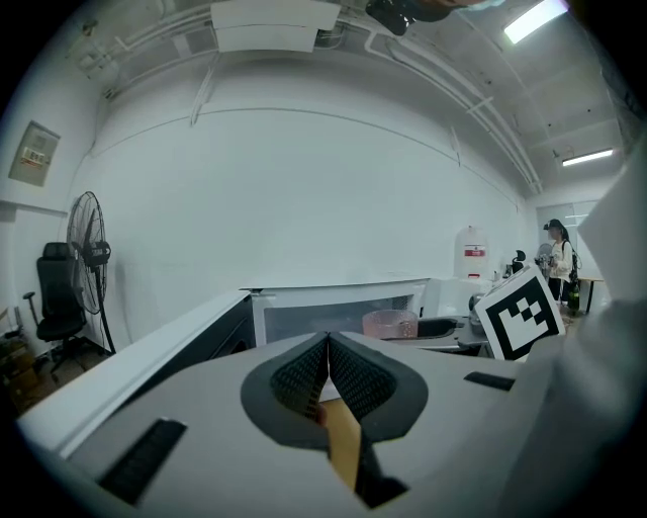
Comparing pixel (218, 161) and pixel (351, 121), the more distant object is pixel (351, 121).
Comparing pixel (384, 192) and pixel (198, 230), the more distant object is pixel (384, 192).
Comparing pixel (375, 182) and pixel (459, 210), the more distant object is pixel (459, 210).
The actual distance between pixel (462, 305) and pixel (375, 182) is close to 1.265 m.
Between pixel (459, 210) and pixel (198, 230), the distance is 2.153 m.
